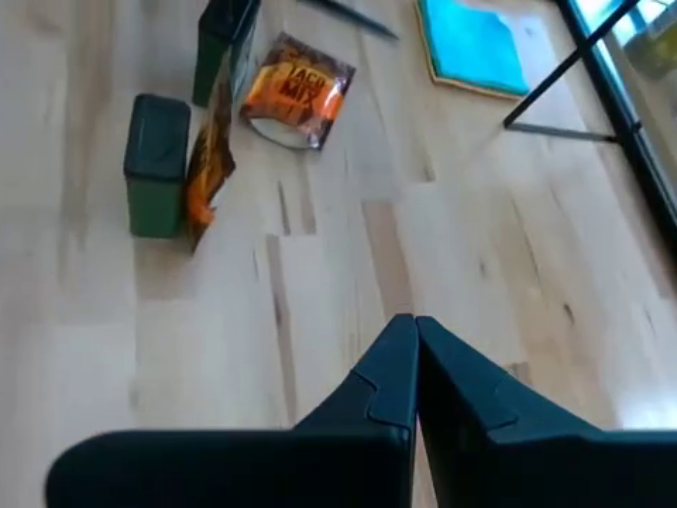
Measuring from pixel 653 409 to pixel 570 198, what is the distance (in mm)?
235

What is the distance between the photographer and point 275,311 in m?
0.34

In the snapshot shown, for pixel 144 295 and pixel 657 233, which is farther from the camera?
pixel 657 233

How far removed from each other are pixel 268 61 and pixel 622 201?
0.44 metres

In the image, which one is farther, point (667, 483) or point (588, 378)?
point (588, 378)

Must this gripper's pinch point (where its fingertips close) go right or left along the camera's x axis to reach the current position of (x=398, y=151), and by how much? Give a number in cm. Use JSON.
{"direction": "right", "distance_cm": 4.1}

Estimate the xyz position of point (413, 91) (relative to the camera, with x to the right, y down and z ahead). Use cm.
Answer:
(8.2, -17.5, 48.6)

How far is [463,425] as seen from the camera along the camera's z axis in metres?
0.06

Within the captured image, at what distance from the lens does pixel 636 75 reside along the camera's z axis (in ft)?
1.21

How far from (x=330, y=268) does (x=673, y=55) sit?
12.86 inches

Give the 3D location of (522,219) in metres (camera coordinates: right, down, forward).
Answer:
(0.192, -0.036, 0.464)

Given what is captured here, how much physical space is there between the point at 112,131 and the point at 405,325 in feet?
1.09

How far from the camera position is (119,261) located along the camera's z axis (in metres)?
0.32

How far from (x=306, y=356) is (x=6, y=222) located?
212mm

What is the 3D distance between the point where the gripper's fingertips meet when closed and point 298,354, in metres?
0.23

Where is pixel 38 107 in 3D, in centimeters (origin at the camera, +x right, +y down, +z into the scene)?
(-21.4, -10.5, 34.1)

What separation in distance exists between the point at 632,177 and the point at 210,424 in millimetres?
577

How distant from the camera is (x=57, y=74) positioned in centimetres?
35.6

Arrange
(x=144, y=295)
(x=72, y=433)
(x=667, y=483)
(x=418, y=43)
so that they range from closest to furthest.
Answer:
1. (x=667, y=483)
2. (x=72, y=433)
3. (x=144, y=295)
4. (x=418, y=43)

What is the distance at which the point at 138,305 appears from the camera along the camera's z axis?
1.010 ft

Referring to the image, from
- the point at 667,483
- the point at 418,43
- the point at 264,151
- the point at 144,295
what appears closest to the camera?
the point at 667,483

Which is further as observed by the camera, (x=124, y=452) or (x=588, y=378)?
(x=588, y=378)

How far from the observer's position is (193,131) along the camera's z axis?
1.231ft

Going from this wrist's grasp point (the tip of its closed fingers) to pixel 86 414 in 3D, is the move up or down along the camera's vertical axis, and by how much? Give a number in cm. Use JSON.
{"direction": "down", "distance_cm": 7.4}

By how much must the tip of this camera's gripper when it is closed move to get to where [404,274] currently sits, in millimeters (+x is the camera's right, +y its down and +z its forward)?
(38, -2, 279)

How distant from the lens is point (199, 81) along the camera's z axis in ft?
1.19

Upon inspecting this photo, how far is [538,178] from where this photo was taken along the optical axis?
500 millimetres
